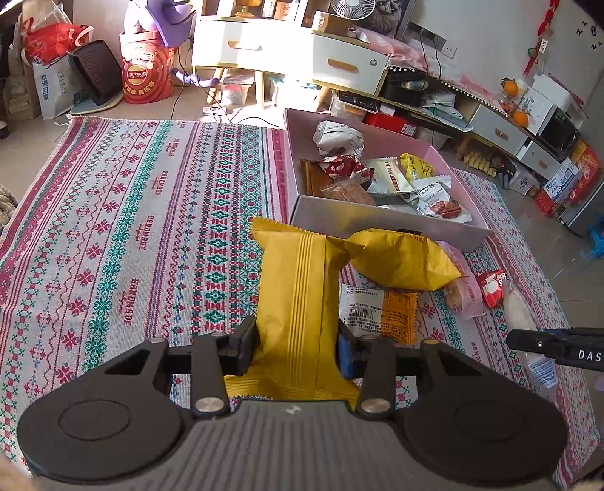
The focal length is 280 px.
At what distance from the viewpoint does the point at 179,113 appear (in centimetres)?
95.5

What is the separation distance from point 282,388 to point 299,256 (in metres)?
0.065

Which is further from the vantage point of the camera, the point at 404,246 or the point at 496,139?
the point at 496,139

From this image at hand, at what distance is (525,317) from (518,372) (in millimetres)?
100

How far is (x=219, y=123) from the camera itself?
362 mm

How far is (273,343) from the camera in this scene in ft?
0.406

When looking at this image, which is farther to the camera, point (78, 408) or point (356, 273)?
point (356, 273)

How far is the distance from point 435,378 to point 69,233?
11.61 inches

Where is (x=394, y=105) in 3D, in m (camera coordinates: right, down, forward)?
(0.456, -0.692, 1.081)

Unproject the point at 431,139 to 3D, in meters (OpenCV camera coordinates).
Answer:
(0.712, -0.613, 1.238)

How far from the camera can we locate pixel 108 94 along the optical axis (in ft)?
2.949

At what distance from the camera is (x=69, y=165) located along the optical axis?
25.4 cm

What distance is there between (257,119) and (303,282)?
1079 mm

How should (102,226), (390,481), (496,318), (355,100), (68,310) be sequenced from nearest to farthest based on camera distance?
(390,481), (68,310), (102,226), (496,318), (355,100)

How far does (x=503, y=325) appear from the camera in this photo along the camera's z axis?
0.842 feet

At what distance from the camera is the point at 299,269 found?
0.453 feet

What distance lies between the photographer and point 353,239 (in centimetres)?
23.3
